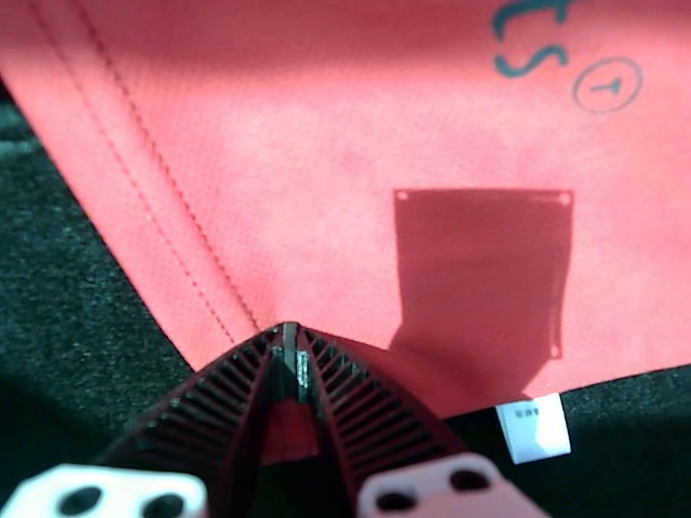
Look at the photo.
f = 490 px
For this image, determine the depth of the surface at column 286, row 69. 9.8 centimetres
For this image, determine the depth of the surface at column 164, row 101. 9.7 centimetres
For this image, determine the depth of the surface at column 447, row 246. 11.3 centimetres
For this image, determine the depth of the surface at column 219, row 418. 8.7 centimetres
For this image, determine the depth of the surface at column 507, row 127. 10.5 centimetres
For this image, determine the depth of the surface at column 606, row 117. 10.6 centimetres
